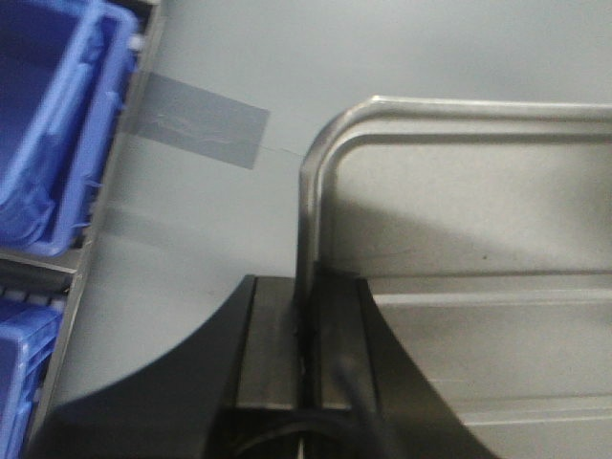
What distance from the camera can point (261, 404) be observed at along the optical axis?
76 millimetres

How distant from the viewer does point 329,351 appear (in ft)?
0.279

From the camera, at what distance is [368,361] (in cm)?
8.1

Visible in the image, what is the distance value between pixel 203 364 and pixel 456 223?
0.090 meters

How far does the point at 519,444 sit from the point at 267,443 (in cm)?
11.7

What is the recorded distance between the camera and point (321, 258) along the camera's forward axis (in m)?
0.125

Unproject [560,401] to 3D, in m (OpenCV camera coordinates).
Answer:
(0.087, 0.064, 0.157)

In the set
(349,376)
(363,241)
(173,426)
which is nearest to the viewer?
(173,426)

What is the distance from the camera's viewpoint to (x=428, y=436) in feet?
0.198

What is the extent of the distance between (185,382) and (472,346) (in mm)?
109

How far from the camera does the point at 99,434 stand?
0.178 feet

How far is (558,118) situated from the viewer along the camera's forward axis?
0.426ft

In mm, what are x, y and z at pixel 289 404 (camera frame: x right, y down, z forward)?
(-1, 32, 77)

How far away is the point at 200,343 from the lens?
0.082 meters

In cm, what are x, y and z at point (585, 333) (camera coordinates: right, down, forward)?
(9.3, 4.0, 15.3)

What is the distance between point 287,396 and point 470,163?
0.088 m

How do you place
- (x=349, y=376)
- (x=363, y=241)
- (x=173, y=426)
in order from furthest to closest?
(x=363, y=241), (x=349, y=376), (x=173, y=426)

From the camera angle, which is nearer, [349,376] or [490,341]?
[349,376]

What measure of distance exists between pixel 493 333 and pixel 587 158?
59 millimetres

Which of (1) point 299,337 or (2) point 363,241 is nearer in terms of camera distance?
(1) point 299,337

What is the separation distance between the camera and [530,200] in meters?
0.139

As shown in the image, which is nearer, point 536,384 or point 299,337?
point 299,337
